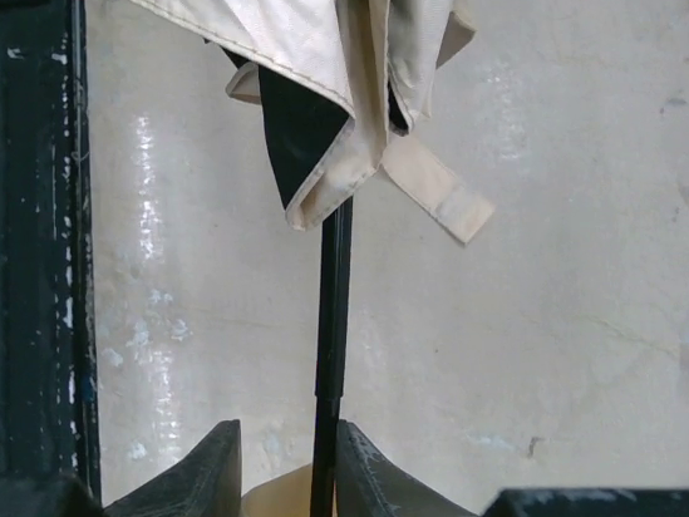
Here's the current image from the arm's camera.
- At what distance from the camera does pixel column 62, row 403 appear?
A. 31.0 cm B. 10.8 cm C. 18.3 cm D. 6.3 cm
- A
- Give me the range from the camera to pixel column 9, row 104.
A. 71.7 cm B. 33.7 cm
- B
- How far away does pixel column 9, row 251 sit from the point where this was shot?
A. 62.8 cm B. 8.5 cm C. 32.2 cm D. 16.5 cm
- C
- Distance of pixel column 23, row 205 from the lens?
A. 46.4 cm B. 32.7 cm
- B
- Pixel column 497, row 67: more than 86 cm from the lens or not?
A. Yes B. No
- B
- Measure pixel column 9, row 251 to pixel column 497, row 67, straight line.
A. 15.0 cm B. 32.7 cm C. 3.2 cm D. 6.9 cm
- B
